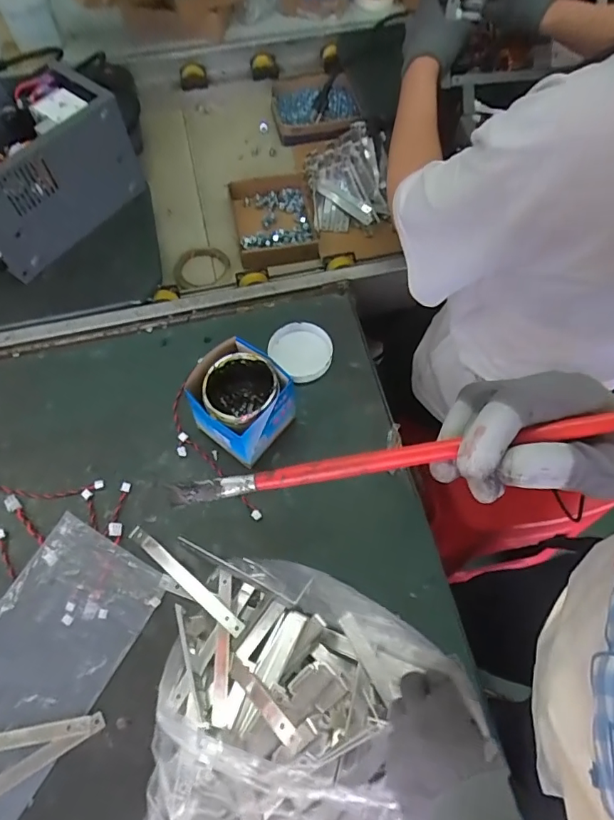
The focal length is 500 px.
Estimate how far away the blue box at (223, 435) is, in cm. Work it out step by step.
Edge pixels: (199, 360), (282, 433)
Physical size ≈ 13.2 cm
Size in the image = √((282 - 199)² + (433 - 360)²) = 111 px
Distance from the camera = focal length · physical size / size in the image = 500 · 13.2 / 111 = 59.5 cm
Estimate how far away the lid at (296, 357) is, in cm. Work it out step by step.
Edge pixels: (267, 352), (333, 352)
Physical size ≈ 9.0 cm
Size in the image = 333 - 267 = 66 px
Distance from the camera = focal length · physical size / size in the image = 500 · 9.0 / 66 = 68.2 cm
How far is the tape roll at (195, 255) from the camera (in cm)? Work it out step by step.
Edge pixels: (173, 269), (230, 269)
Physical size ≈ 9.7 cm
Size in the image = 230 - 173 = 57 px
Distance from the camera = focal length · physical size / size in the image = 500 · 9.7 / 57 = 85.1 cm
